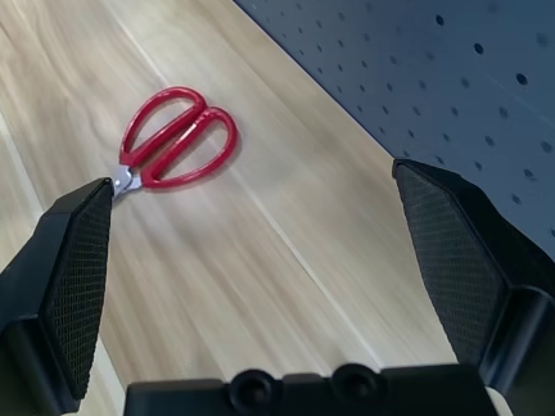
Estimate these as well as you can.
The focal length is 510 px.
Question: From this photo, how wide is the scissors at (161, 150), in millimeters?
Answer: 93 mm.

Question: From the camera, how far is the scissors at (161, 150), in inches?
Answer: 15.8 in.

